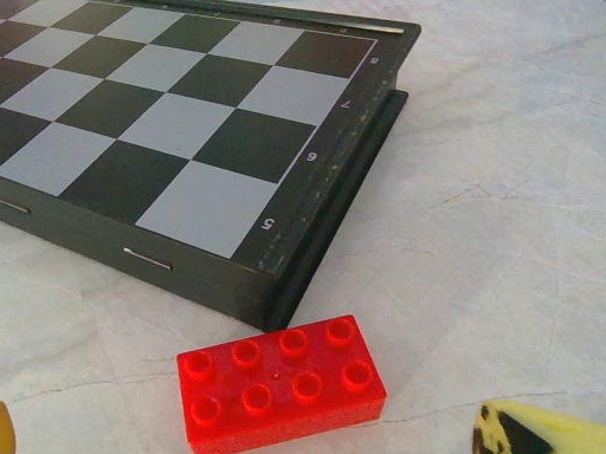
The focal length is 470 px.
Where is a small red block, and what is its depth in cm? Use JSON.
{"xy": [281, 382], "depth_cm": 15.0}
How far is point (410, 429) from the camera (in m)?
0.156
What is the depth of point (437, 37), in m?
0.319
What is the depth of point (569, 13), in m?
0.323
